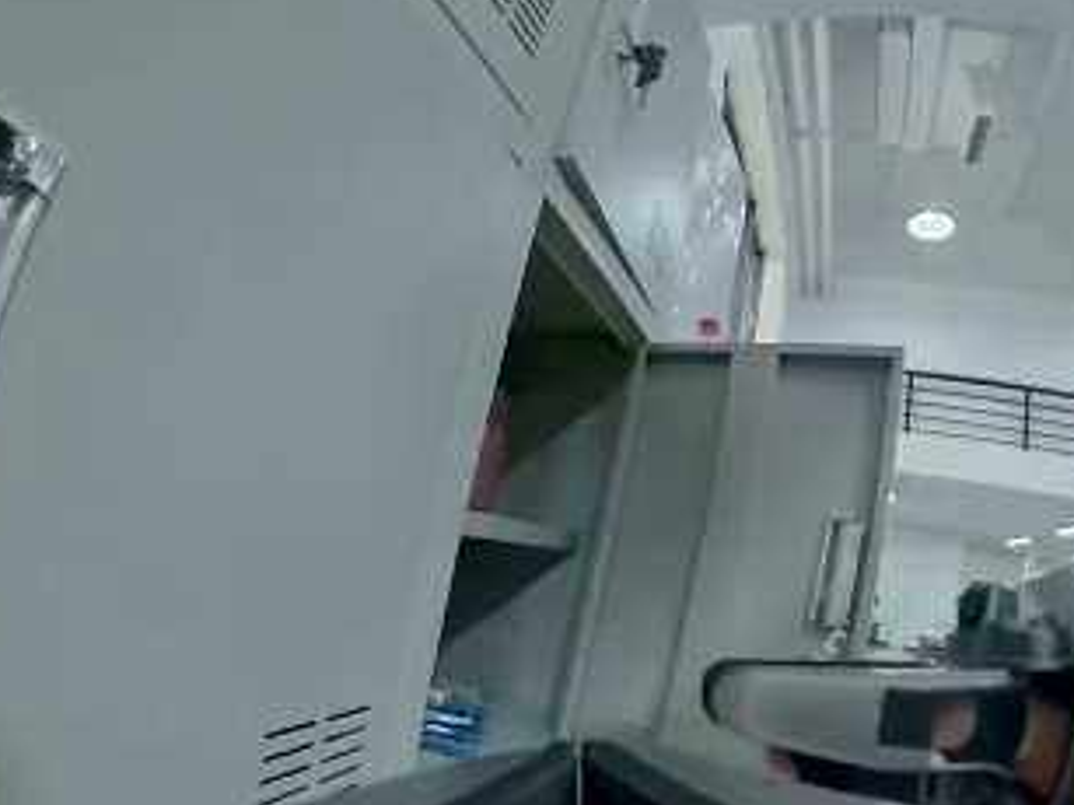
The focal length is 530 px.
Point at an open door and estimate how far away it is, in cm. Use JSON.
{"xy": [799, 530], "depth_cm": 43.8}
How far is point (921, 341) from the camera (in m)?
5.445
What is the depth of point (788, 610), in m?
0.430
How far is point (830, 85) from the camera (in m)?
3.726
